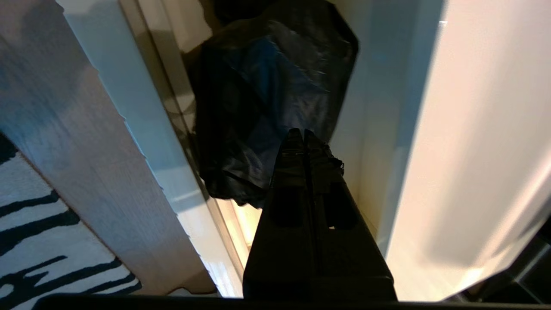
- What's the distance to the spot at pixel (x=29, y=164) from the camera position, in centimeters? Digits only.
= 51.1
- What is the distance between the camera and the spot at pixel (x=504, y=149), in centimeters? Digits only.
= 24.8
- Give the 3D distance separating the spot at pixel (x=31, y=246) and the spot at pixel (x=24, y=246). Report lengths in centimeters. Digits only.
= 1.1
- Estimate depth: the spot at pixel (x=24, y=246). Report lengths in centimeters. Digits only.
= 59.3
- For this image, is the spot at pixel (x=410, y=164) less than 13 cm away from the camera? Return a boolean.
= False
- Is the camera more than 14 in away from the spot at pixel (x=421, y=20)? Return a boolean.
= False
